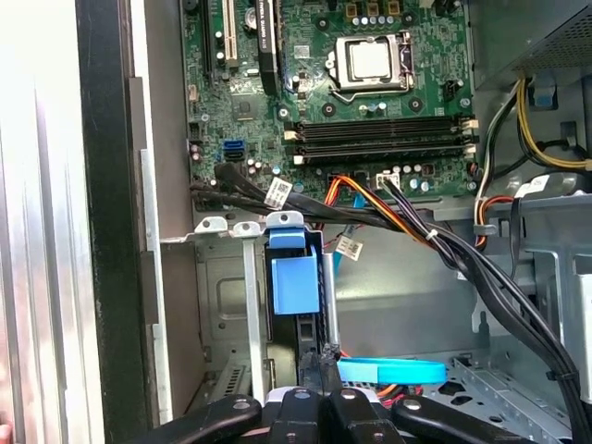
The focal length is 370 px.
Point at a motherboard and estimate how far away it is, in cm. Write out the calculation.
Pixel: (309, 92)
Endpoints: (187, 99), (471, 99)
Apparent size = 471 − 187 = 284 px
Physical size ≈ 24.5 cm
Distance = focal length × physical size / apparent size = 370 × 24.5 / 284 = 31.9 cm
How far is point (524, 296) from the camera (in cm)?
22.5
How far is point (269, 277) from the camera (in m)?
0.176
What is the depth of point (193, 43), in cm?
31.1
